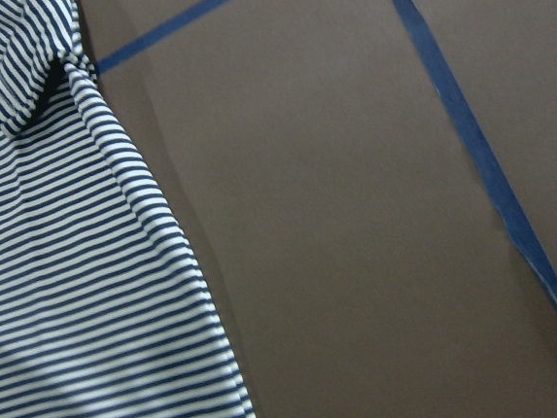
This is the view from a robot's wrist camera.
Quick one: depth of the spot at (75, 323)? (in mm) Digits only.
257

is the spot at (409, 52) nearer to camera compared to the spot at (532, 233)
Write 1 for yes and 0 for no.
0

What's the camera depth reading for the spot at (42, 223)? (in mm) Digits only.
277

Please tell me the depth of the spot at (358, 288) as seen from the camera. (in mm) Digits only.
212

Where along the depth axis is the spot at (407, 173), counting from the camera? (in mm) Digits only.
213

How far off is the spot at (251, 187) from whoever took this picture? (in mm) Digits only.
239

